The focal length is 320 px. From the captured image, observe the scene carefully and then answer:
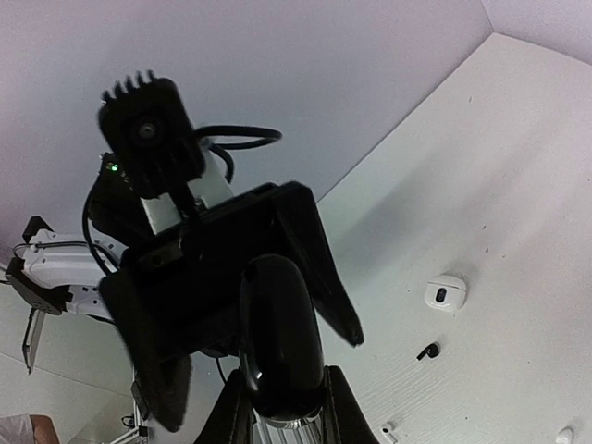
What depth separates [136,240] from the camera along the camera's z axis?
0.722 feet

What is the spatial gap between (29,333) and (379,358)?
29.16 inches

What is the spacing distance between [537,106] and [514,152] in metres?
0.101

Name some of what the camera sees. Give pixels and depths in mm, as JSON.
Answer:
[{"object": "white case", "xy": [445, 292], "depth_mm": 359}, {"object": "black earbud", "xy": [427, 351], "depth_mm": 355}, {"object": "white earbud", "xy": [386, 431], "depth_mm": 337}]

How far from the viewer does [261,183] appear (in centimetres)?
58.7

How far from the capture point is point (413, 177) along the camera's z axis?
50.6 cm

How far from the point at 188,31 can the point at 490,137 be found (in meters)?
0.494

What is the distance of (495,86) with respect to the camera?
45.4cm

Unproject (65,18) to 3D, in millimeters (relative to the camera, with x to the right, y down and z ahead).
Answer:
(-328, -298, 318)

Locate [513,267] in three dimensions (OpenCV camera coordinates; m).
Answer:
(0.279, 0.056, 0.326)

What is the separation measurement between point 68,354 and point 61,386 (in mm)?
384

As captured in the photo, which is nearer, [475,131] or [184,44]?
[184,44]

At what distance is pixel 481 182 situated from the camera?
1.345 feet

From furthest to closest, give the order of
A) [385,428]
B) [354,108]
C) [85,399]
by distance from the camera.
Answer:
[85,399] → [354,108] → [385,428]

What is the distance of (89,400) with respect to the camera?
4.754ft

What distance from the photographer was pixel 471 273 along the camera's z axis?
0.366 meters

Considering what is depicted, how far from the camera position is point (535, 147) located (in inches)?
14.29

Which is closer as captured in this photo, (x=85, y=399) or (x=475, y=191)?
(x=475, y=191)
